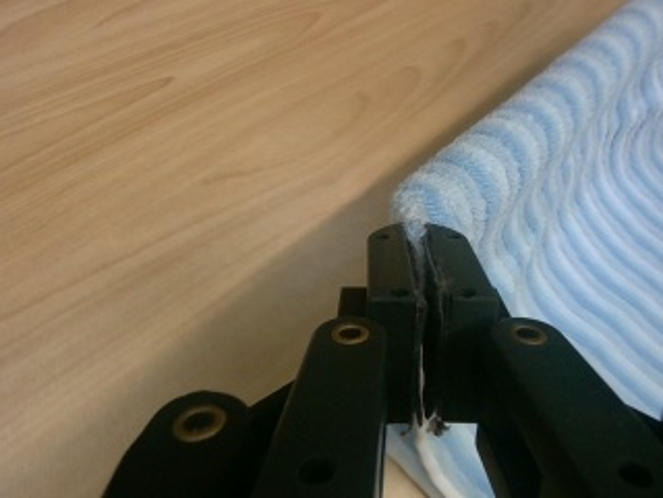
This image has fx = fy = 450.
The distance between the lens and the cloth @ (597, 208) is 22.2 centimeters.
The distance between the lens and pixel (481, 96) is 25.5 centimeters.
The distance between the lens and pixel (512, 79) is 26.7 centimeters.
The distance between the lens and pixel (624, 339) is 19.2 centimeters.
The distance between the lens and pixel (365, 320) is 7.9 centimeters.
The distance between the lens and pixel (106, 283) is 16.9 centimeters.
